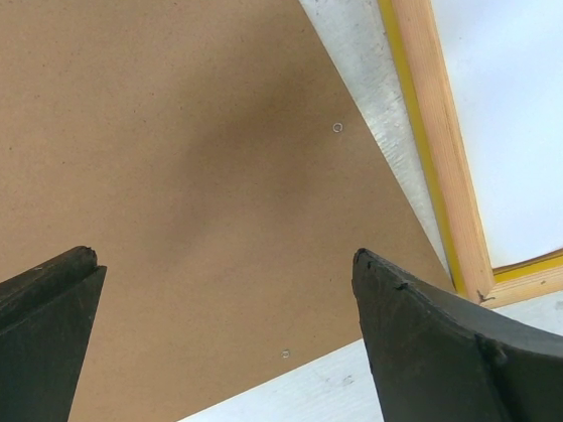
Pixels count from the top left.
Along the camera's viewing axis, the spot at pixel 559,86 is 21 cm out.
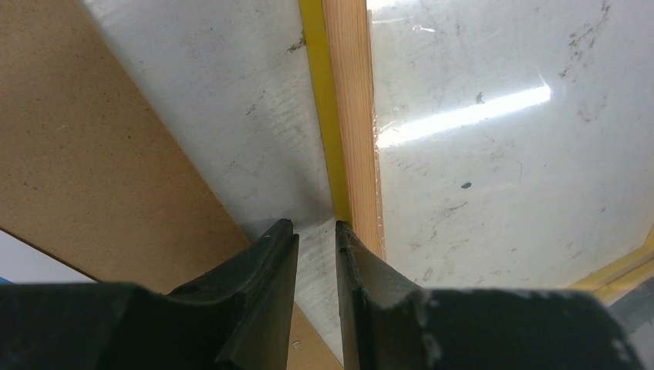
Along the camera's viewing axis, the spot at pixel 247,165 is 13 cm out.
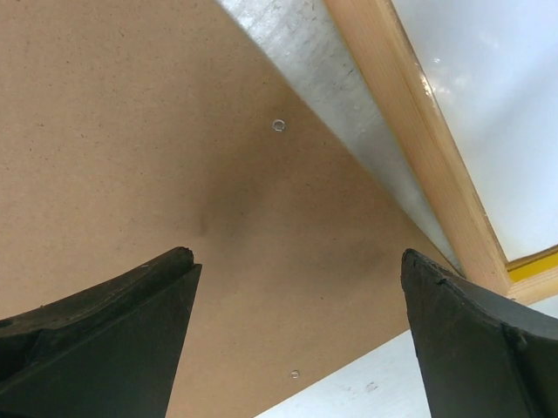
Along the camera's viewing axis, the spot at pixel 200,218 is 16 cm out.
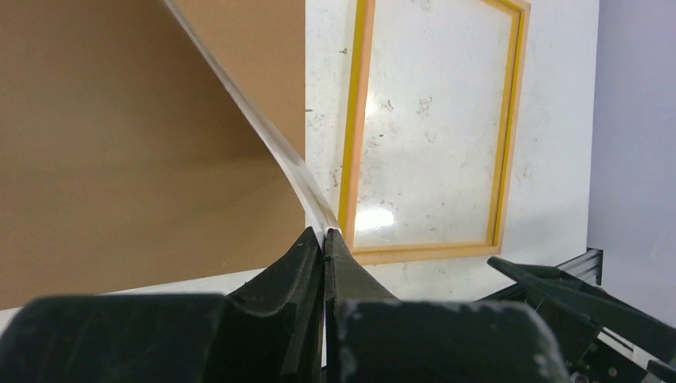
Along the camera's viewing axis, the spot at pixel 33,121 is 29 cm out.
